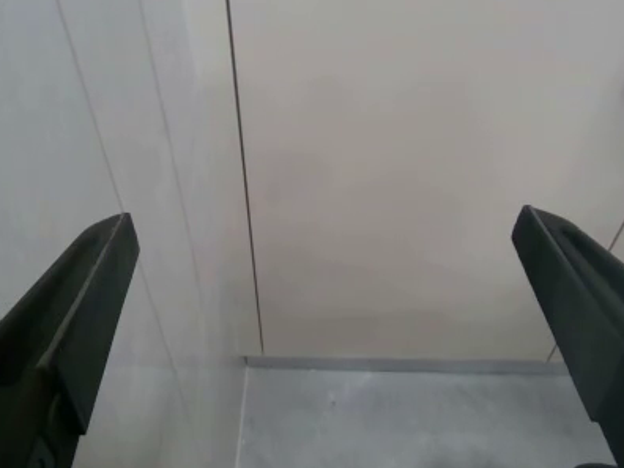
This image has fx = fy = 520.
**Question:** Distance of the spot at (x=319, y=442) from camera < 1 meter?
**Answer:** yes

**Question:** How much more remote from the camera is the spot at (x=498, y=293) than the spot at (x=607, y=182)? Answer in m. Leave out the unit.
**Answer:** 0.111

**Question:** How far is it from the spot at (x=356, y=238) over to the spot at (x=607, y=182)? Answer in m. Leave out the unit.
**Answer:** 0.250

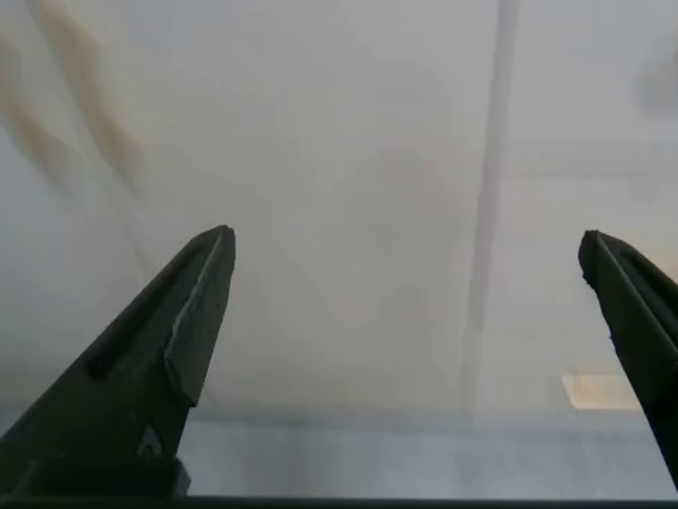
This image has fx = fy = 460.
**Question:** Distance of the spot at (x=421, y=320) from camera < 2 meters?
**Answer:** yes

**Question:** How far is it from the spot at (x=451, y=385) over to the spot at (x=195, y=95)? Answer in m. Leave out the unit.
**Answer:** 0.586

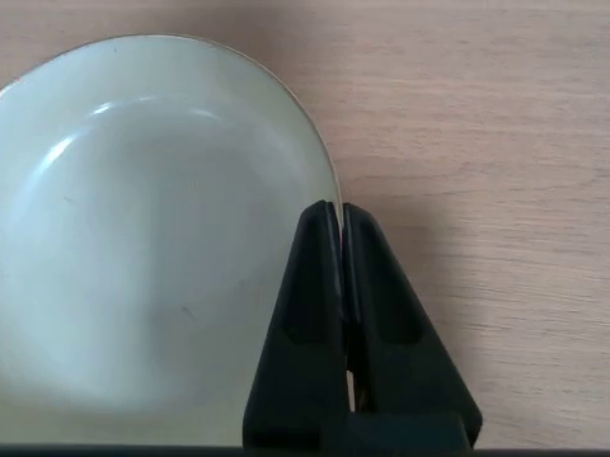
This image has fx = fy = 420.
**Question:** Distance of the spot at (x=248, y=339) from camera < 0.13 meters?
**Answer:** no

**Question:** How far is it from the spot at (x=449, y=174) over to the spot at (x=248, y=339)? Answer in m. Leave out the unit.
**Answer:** 0.098

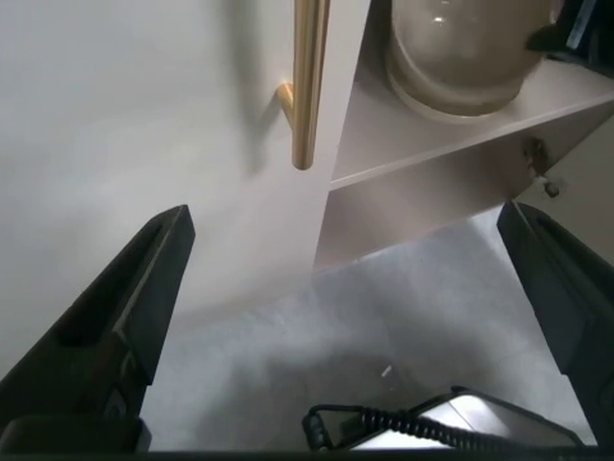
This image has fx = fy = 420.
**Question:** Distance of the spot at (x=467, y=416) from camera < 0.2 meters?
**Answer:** no

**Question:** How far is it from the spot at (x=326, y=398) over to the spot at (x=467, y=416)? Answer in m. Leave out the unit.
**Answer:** 0.270

